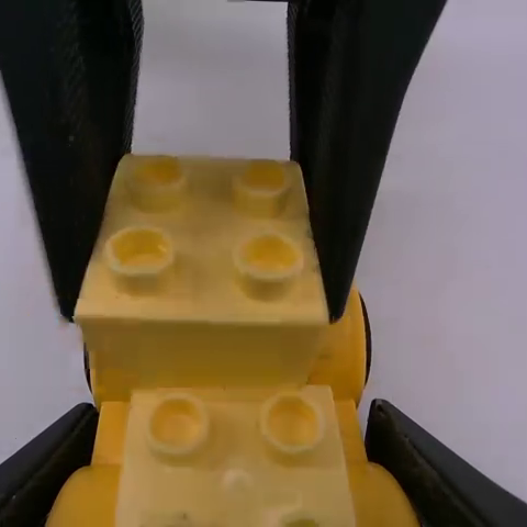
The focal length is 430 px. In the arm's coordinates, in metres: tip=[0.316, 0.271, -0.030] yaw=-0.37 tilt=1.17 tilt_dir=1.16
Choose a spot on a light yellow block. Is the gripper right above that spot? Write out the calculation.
Light yellow block: at (243, 458)
Going straight down, the gripper lands at: (231, 426)
Gap right in the picture ≈ -0.001 m
Gap up in the picture ≈ -0.017 m
Picture right, in the arm's axes = (cos(yaw), sin(yaw)) = (cos(-0.37), sin(-0.37)) = (0.932, -0.362)
Picture up, in the arm's axes = (-sin(yaw), cos(yaw)) = (0.362, 0.932)
Move = gap right × picture right + gap up × picture up = -0.001 × (0.932, -0.362) + (-0.017) × (0.362, 0.932) = (-0.007, -0.015) m
New position = tip + move = (0.316, 0.271) + (-0.007, -0.015) = (0.309, 0.256) m
Length of the move = √((-0.007)² + (-0.015)²) = 0.017 m
Lined up (within 0.02 m)? 0.017 < 0.02, so yes
